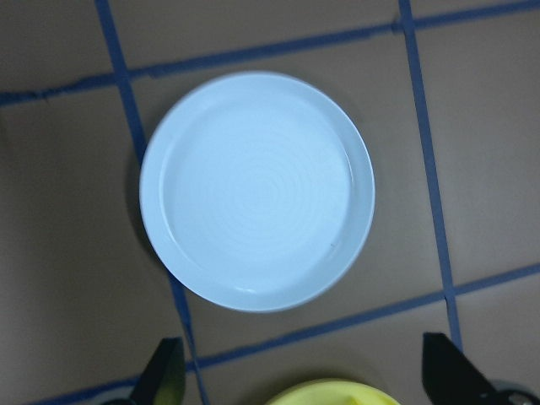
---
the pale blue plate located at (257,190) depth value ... 32.6 cm
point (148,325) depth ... 32.8 cm
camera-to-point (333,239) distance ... 34.0 cm
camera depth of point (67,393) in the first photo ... 32.5 cm
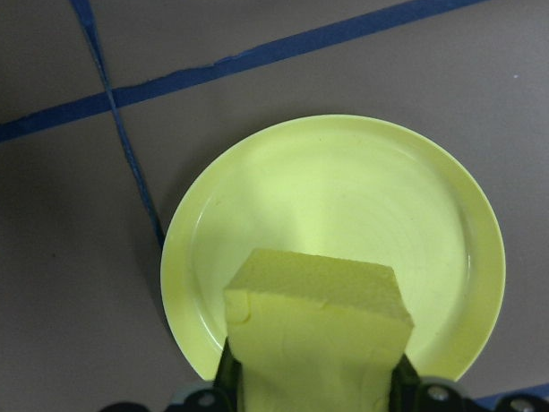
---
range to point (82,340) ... 27.3 cm
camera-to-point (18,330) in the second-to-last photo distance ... 31.3 cm
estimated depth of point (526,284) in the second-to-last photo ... 37.9 cm
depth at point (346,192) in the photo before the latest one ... 33.7 cm
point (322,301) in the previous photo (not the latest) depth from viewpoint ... 34.9 cm
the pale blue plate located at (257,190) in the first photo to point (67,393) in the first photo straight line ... 23.3 cm
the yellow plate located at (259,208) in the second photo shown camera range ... 24.2 cm
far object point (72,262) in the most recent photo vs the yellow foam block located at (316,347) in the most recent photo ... Point (72,262) in the most recent photo
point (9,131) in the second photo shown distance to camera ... 24.1 cm
